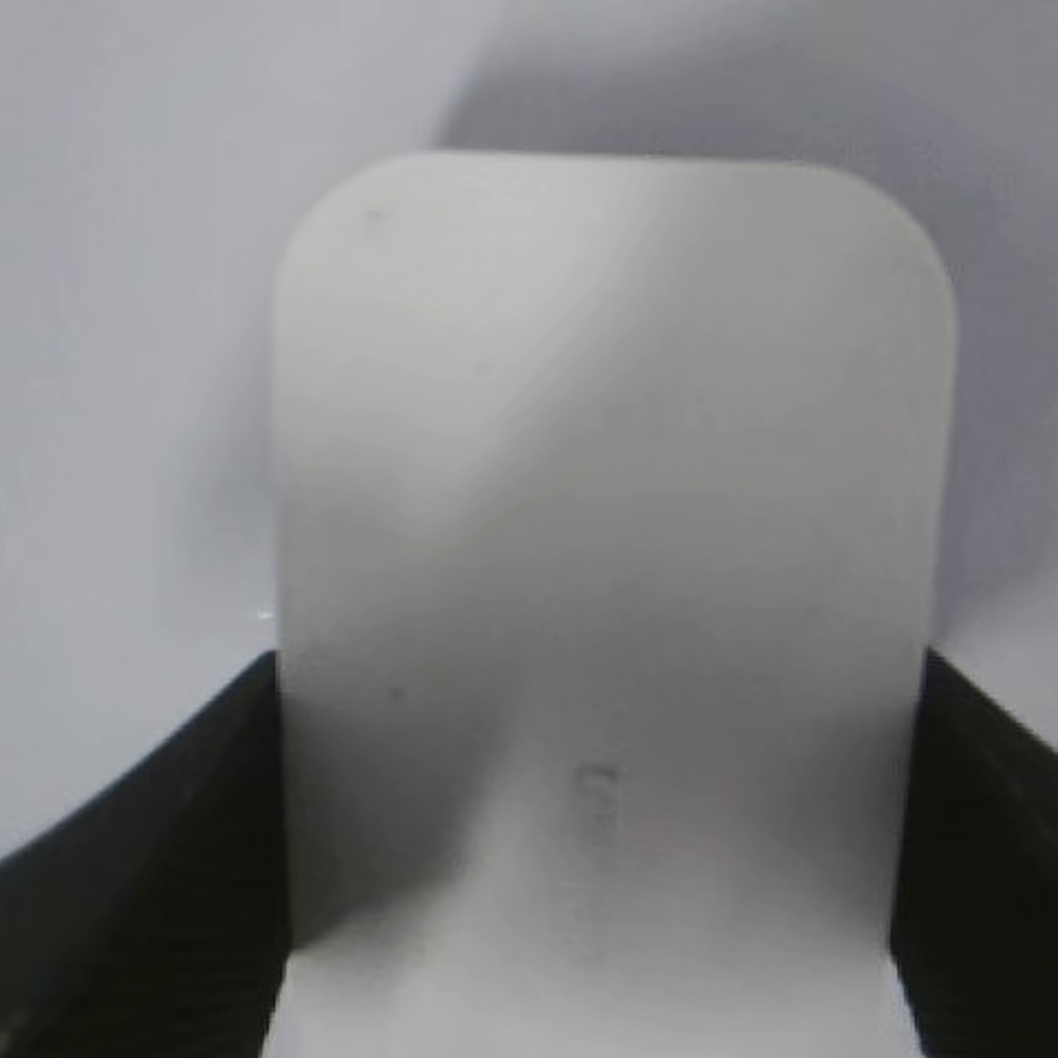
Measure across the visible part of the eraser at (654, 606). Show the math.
Physical size ≈ 6.0 cm
Edge pixels: (279, 604), (929, 608)
Size in pixels = √((929 - 279)² + (608 - 604)²) = 650 px
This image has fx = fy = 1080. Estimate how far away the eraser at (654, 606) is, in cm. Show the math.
Depth = focal length × physical size / size in pixels = 1080 × 6.0 / 650 = 10.0 cm
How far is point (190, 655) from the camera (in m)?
0.16
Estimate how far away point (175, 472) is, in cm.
15.5
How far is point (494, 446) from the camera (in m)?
0.10
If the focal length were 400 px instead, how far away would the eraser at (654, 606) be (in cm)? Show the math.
Depth = focal length × physical size / size in pixels = 400 × 6.0 / 650 = 3.7 cm
